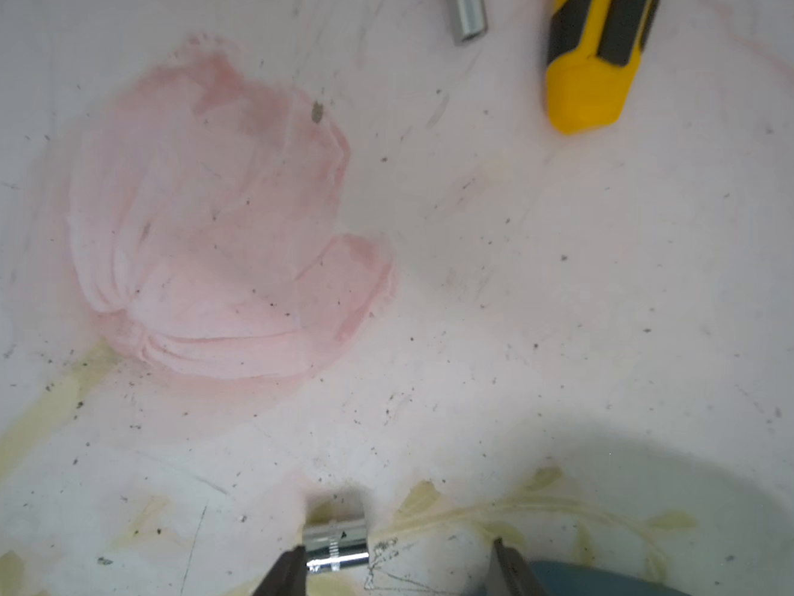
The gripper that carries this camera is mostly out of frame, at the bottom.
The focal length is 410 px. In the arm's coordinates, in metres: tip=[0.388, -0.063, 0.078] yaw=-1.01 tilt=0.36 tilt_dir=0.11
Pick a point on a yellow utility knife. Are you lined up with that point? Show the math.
Yellow utility knife: at (598, 57)
Spot straight below the gripper: (370, 447)
Error right in the picture ≈ 0.077 m
Error up in the picture ≈ 0.134 m
Picture right, in the arm's axes = (cos(yaw), sin(yaw)) = (cos(-1.01), sin(-1.01)) = (0.532, -0.847)
Picture up, in the arm's axes = (-sin(yaw), cos(yaw)) = (0.847, 0.532)
Move = error right × picture right + error up × picture up = 0.077 × (0.532, -0.847) + 0.134 × (0.847, 0.532) = (0.154, 0.006) m
Goal = tip + move = (0.388, -0.063) + (0.154, 0.006) = (0.542, -0.057) m
Length of the move = √(0.154² + 0.006²) = 0.154 m
Lined up (within 0.02 m)? 0.154 ≥ 0.02, so no
